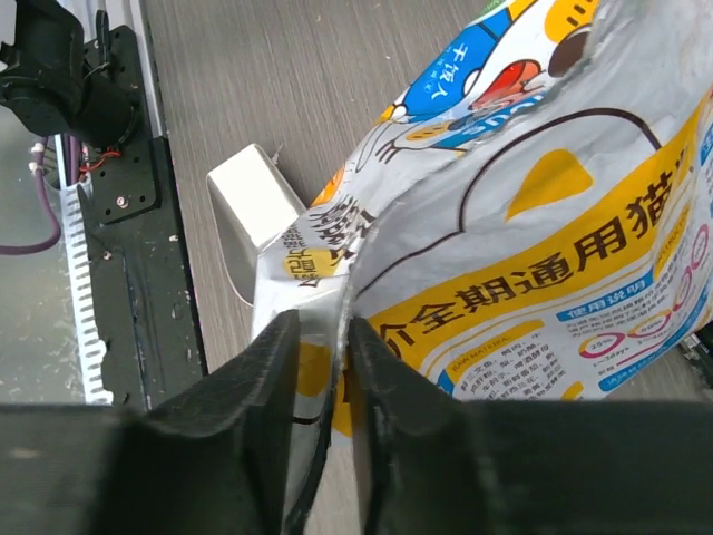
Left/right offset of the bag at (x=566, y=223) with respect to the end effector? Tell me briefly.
78 mm to the right.
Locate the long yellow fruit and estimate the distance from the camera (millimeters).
I can't tell, because I don't see any long yellow fruit.
